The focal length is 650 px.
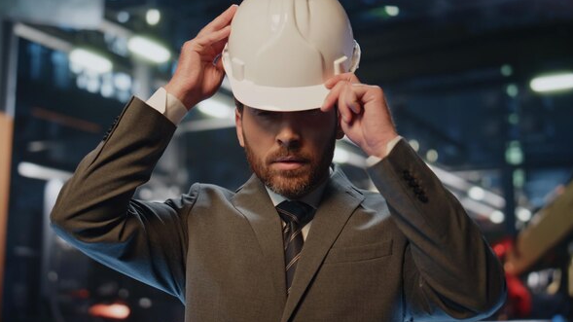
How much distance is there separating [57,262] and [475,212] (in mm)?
12344

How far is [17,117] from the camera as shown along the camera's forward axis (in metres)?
8.91

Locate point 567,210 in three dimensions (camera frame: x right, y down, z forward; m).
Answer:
(2.52, 0.44, 5.80)

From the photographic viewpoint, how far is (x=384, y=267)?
4.24ft

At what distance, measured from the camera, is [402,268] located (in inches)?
51.7

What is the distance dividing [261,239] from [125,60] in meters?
6.94

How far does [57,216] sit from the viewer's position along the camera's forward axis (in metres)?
1.28

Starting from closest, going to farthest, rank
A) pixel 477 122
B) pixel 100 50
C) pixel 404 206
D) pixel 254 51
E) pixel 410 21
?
1. pixel 404 206
2. pixel 254 51
3. pixel 410 21
4. pixel 100 50
5. pixel 477 122

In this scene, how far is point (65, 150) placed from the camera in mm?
10240

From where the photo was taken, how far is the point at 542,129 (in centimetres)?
1205

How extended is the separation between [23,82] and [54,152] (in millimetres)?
1544

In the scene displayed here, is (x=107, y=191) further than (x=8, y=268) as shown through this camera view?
No

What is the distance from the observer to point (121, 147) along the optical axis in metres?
1.30

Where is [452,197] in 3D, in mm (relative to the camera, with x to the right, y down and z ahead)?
(308, 69, 1200)

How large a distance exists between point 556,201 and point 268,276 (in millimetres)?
5277

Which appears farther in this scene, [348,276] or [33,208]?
[33,208]

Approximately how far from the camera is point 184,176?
902 cm

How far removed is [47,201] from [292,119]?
22.4 ft

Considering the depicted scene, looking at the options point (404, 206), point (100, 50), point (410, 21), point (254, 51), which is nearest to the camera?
point (404, 206)

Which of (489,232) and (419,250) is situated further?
(489,232)

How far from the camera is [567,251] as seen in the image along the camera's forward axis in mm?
6063

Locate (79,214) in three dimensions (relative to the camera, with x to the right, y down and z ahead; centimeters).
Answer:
(-41, 11, 127)

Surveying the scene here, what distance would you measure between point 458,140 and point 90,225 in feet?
40.7
